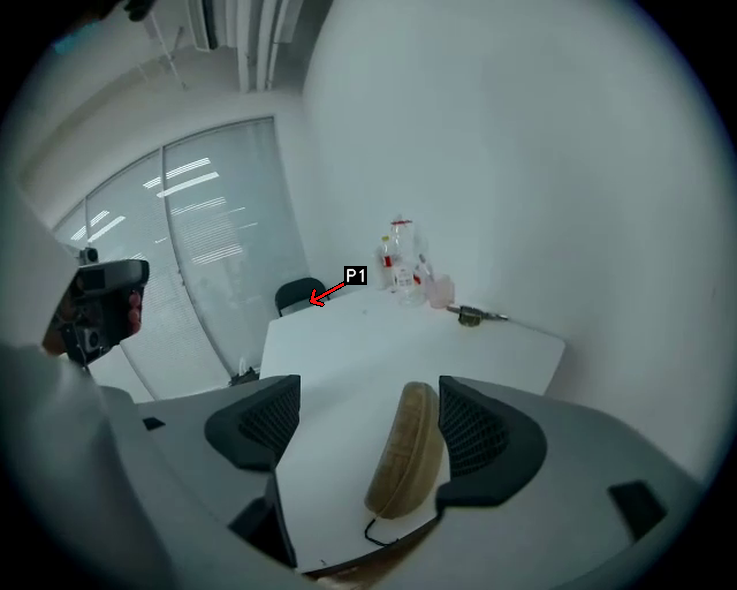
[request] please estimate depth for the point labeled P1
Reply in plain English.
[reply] The point labeled P1 sits about 1574 mm away.
